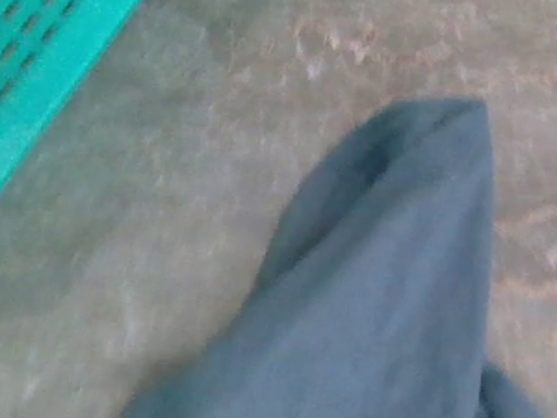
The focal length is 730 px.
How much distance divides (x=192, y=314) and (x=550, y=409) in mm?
172

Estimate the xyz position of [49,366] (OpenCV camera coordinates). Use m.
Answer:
(-0.090, 0.063, 0.301)

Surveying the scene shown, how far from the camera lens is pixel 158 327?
310mm

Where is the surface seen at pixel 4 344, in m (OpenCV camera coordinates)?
(-0.107, 0.054, 0.300)

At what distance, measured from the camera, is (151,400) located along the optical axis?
0.951ft

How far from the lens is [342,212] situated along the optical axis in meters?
0.310

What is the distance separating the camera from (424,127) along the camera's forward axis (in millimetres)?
302

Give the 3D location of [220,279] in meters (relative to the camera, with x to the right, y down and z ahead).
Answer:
(-0.024, 0.030, 0.319)

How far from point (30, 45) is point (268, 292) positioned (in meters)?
0.144

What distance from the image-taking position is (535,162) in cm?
35.4

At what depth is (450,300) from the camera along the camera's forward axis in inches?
11.50

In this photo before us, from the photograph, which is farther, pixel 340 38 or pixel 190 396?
pixel 340 38

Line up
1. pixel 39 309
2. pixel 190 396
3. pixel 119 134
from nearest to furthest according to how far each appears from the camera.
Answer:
pixel 190 396 < pixel 39 309 < pixel 119 134

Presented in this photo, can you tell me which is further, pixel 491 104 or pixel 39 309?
pixel 491 104

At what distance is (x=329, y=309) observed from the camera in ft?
0.924

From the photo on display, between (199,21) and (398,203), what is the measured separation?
12.8 cm

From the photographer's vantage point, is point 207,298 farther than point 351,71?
No

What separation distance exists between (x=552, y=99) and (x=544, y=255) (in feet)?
0.270

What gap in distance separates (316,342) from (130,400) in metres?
0.081

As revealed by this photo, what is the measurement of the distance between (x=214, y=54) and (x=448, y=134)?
0.114m

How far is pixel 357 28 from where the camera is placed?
0.355m

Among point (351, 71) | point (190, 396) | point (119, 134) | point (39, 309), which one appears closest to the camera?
point (190, 396)

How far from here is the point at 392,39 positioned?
357mm
